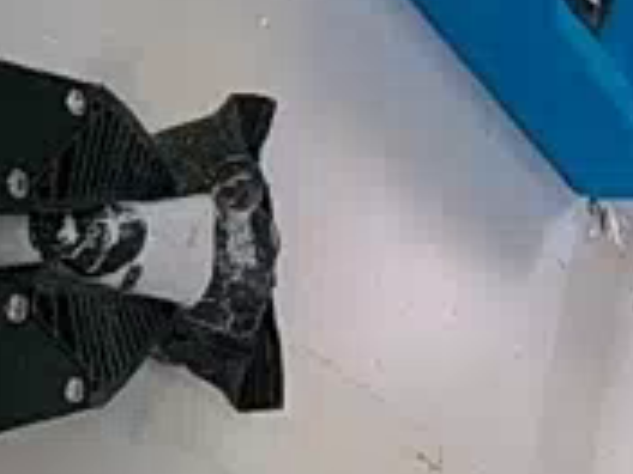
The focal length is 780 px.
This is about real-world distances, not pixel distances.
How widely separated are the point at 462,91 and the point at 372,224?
9.5 centimetres

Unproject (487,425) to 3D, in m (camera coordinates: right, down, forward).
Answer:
(0.071, 0.079, 0.318)

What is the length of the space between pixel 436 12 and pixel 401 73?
3.3cm

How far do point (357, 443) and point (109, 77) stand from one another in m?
0.14

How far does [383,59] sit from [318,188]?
7.2 cm

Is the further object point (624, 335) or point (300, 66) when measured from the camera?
point (624, 335)

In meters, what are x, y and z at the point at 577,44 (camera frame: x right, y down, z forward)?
(0.105, -0.077, 0.303)

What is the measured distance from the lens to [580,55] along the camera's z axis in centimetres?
30.5

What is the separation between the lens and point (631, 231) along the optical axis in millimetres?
440

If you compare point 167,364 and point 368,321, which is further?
point 368,321

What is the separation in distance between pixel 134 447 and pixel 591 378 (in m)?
0.25

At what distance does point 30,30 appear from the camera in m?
0.22

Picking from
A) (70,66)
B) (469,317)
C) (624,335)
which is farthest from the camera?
(624,335)

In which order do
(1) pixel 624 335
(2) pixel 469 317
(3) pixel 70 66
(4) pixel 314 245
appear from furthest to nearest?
(1) pixel 624 335, (2) pixel 469 317, (4) pixel 314 245, (3) pixel 70 66

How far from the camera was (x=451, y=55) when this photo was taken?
35.2cm

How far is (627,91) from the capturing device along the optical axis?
319 mm

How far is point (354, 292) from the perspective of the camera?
0.929ft

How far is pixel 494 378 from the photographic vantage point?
0.33m

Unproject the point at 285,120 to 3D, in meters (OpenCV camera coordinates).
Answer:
(-0.010, -0.041, 0.276)

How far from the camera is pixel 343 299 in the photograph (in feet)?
0.91

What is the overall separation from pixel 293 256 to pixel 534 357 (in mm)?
143

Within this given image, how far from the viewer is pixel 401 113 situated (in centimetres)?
32.0
